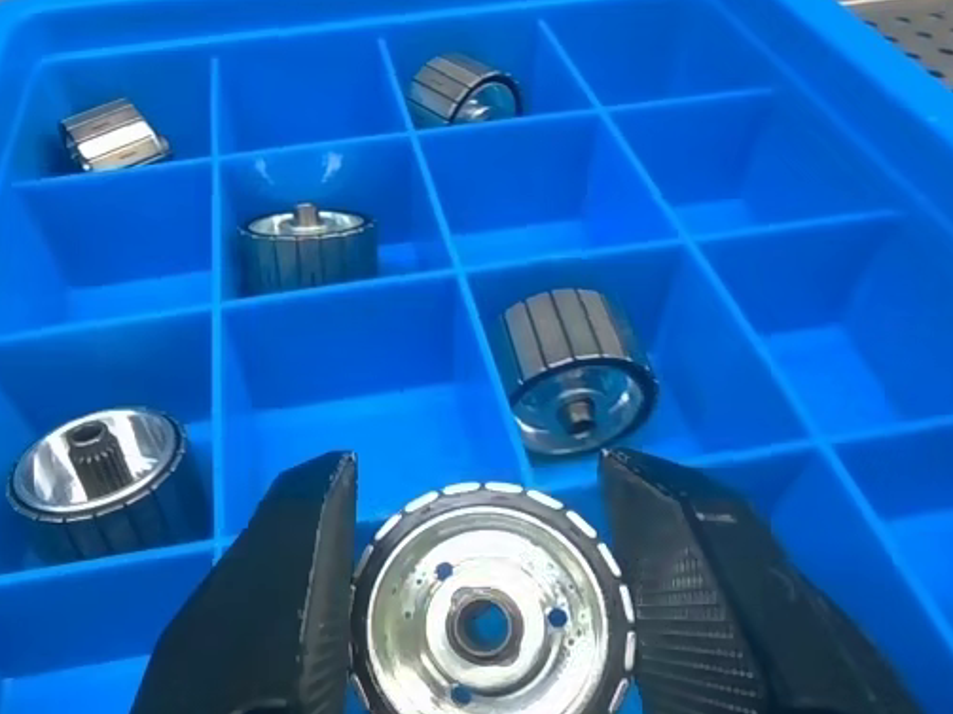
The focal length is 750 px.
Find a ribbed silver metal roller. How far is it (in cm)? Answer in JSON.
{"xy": [107, 483], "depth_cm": 14.1}
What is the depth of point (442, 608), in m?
0.100
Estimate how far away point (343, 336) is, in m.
0.168
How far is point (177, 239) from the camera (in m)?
0.199
